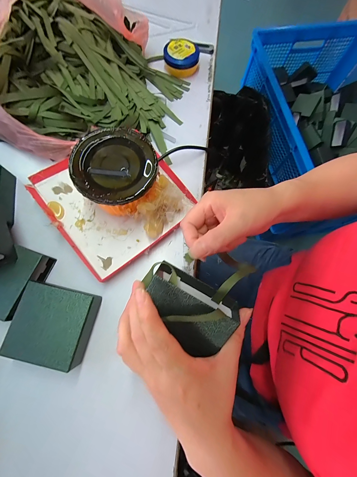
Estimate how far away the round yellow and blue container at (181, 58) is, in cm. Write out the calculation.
Edges: (180, 38), (180, 78)
Physical size ≈ 8.2 cm
Apparent size = 78 - 38 = 40 px
Focal length ≈ 200 px
Depth = focal length * physical size / apparent size = 200 * 8.2 / 40 = 41.0 cm
